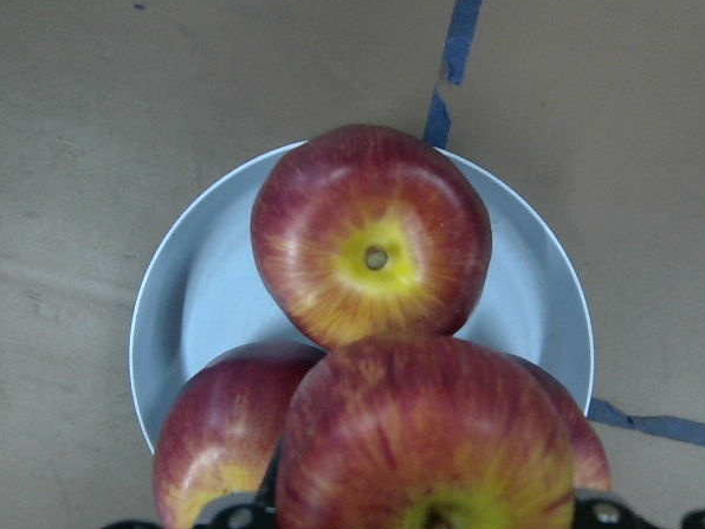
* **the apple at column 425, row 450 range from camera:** 4.1in
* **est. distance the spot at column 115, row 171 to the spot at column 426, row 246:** 5.7in
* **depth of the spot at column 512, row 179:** 8.8in
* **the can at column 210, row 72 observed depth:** not in this picture
